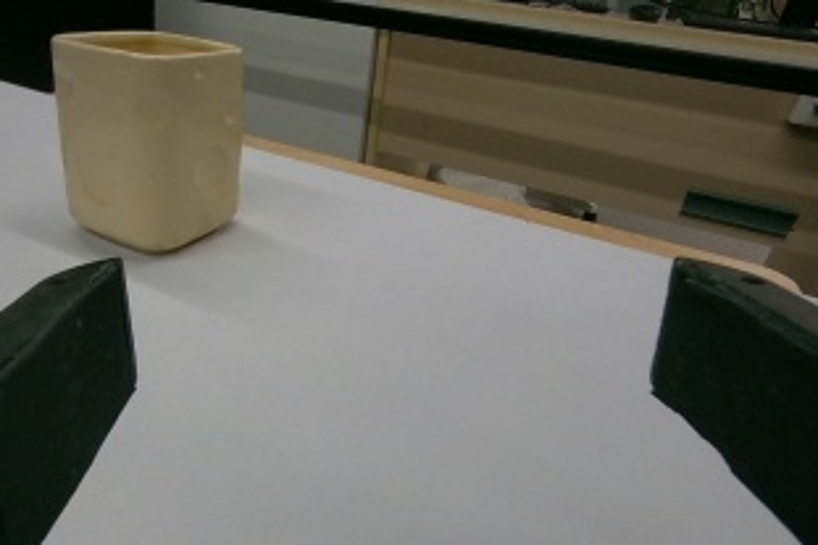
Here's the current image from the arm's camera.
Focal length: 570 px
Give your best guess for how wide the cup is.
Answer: roughly 96 mm
